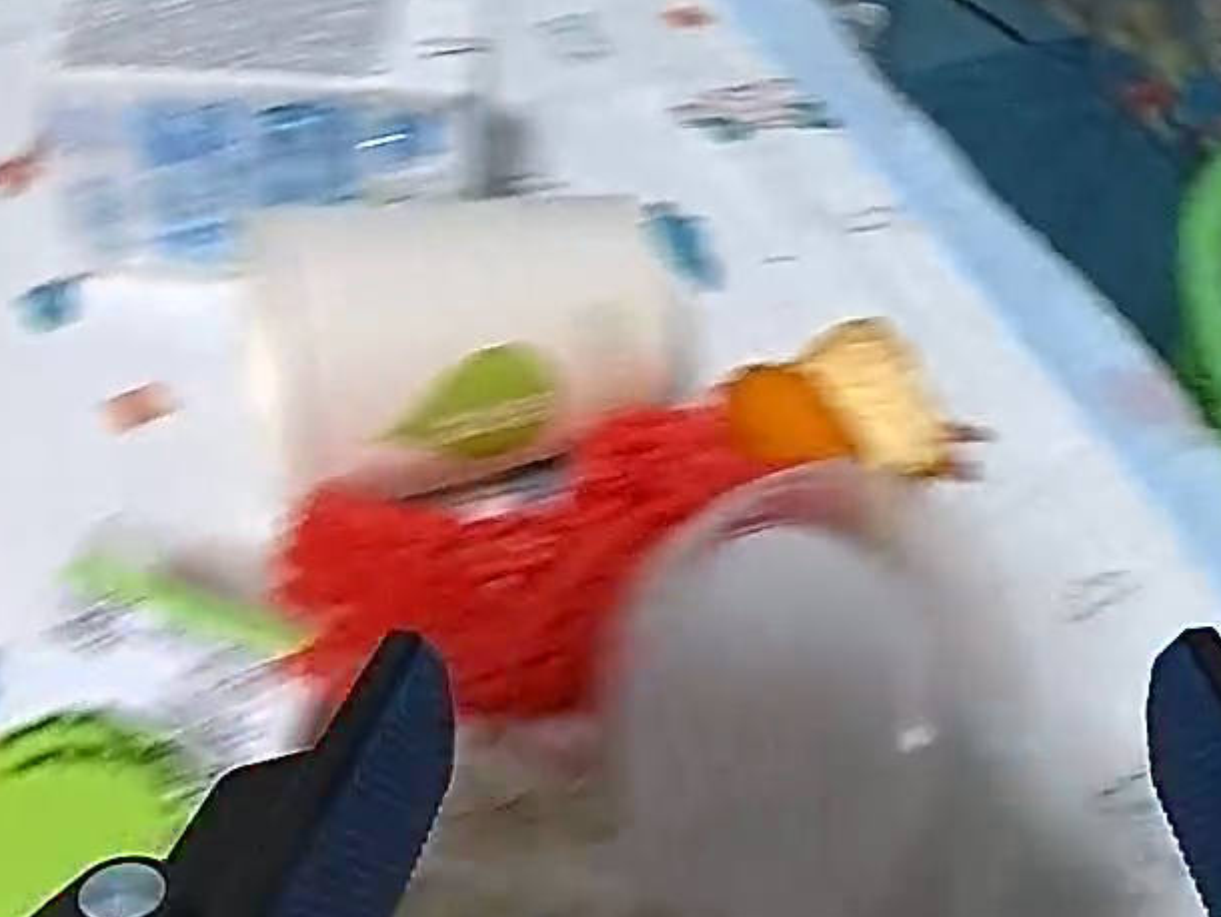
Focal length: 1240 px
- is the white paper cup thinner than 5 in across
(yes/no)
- yes
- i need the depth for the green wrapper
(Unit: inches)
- 6 in
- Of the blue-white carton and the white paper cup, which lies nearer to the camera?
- the white paper cup
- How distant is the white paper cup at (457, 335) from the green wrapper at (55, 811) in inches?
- 4 in
